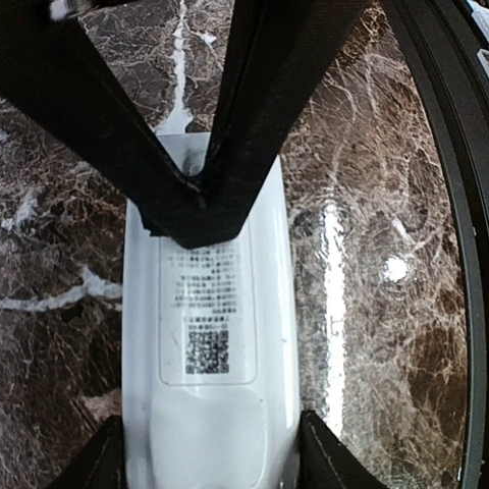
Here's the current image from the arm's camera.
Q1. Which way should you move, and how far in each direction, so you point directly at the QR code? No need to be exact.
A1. Left: 0 centimetres; up: 3 centimetres

